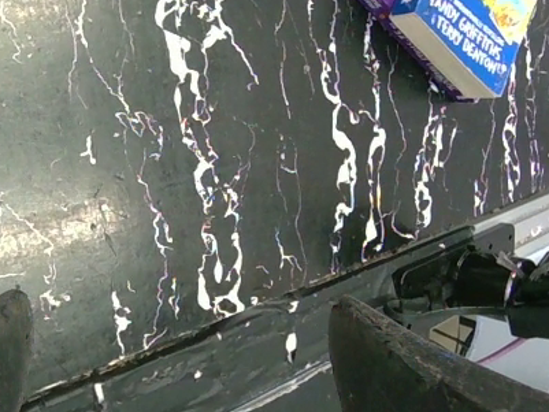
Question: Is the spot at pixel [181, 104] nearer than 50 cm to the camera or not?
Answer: yes

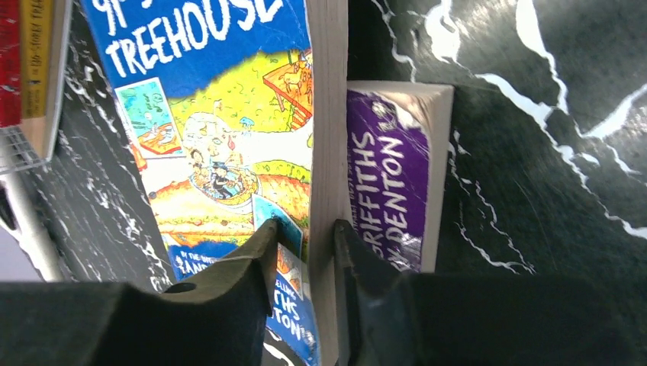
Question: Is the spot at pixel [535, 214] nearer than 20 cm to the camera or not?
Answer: yes

